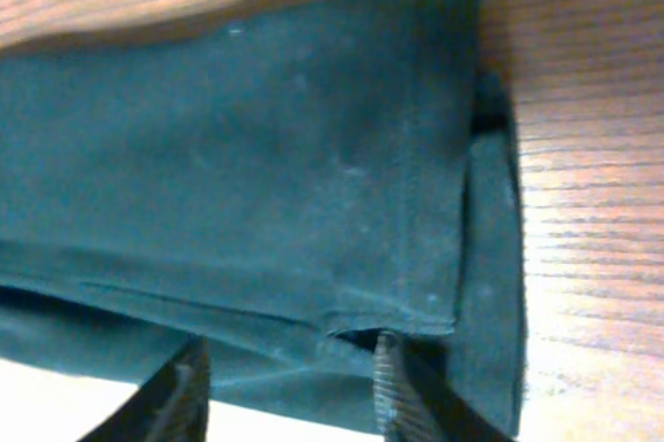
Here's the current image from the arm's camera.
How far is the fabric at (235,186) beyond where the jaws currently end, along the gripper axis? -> 3.4 inches.
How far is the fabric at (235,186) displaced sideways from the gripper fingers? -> Left by 0.8 inches.
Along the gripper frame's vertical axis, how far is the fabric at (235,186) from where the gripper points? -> Up by 0.4 inches.
